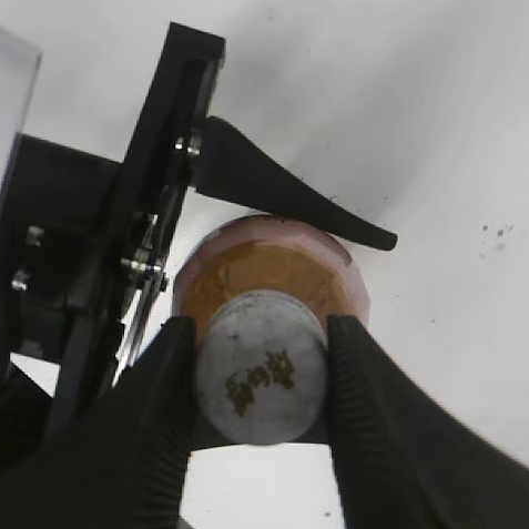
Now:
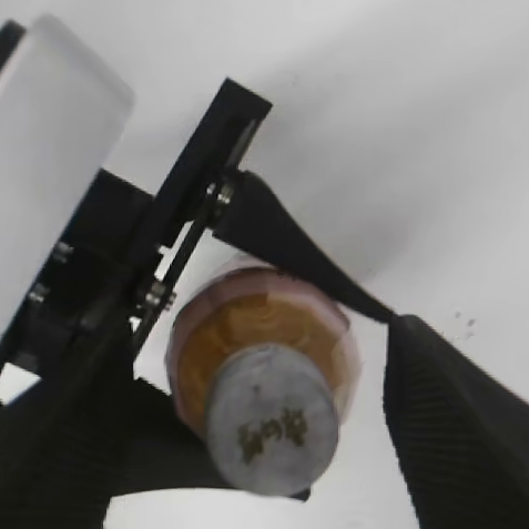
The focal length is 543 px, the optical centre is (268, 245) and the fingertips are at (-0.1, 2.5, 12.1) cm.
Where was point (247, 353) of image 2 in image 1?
[230, 304]
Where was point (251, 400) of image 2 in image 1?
[232, 351]
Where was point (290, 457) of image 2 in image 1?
[282, 401]
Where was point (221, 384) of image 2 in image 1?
[202, 340]
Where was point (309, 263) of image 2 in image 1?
[297, 202]
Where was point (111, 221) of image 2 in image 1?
[80, 196]
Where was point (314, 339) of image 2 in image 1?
[308, 278]
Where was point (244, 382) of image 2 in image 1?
[222, 333]
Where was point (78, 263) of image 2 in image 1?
[51, 244]
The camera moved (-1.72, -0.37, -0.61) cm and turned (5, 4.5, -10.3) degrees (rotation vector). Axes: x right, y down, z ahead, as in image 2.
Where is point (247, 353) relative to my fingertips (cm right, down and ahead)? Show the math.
Match in image 1: (230, 304)
Lens distortion: small
Without the rotation = (230, 304) rotated by (-5, -4.5, 10.3) degrees = (172, 341)
Parallax in x = 172 - 247 = -75 px
Pixels from centre = 172 - 268 = -96 px
Depth = (focal length · move right - pixels from centre · move ahead) / parallax = (543 · (-1.72) - (-96) · (-0.61)) / (-75) = (-933.96 - 58.56) / (-75) = -992.52 / (-75) = 13.2 cm
Right of the camera = (x - centre x) · depth / focal length = (247 - 268) · 13.2 / 543 = -0.5 cm
Down from the camera = (y - centre y) · depth / focal length = (353 - 245) · 13.2 / 543 = 2.6 cm
Offset = (right, down, depth) - fingertips = (-0.5, 2.6, 13.2) - (-0.1, 2.5, 12.1) = (-0.4, 0.1, 1.1) cm
Would closing now pinch that exact spot? maybe
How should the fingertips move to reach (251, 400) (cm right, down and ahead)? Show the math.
Match in image 1: (232, 351)
Lens distortion: small
Without the rotation = (232, 351) rotated by (-5, -4.5, 10.3) degrees = (164, 390)
Parallax in x = 164 - 251 = -87 px
Pixels from centre = 164 - 268 = -104 px
Depth = (focal length · move right - pixels from centre · move ahead) / parallax = (543 · (-1.72) - (-104) · (-0.61)) / (-87) = (-933.96 - 63.44) / (-87) = -997.4 / (-87) = 11.5 cm
Right of the camera = (x - centre x) · depth / focal length = (251 - 268) · 11.5 / 543 = -0.4 cm
Down from the camera = (y - centre y) · depth / focal length = (400 - 245) · 11.5 / 543 = 3.3 cm
Offset = (right, down, depth) - fingertips = (-0.4, 3.3, 11.5) - (-0.1, 2.5, 12.1) = (-0.3, 0.8, -0.6) cm
Would closing now pinch that exact spot? yes
